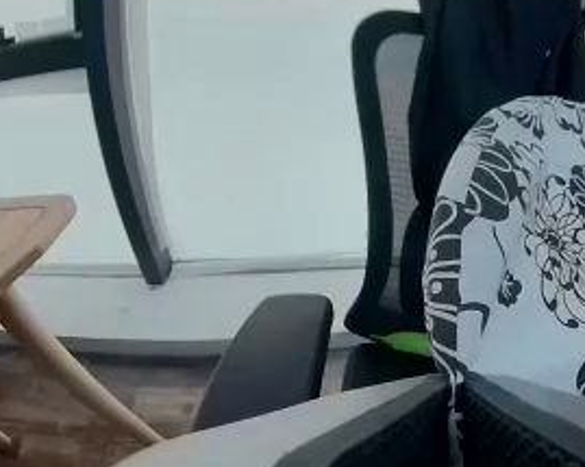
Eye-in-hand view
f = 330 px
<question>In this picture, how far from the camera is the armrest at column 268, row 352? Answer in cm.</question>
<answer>27.8 cm</answer>
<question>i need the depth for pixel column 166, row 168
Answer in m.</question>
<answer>1.171 m</answer>
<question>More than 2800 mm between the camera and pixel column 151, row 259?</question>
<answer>no</answer>
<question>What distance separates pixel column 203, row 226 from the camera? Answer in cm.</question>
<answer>128.6 cm</answer>
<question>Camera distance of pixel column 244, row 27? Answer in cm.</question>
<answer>89.1 cm</answer>
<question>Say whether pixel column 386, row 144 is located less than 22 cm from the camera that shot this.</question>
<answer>no</answer>
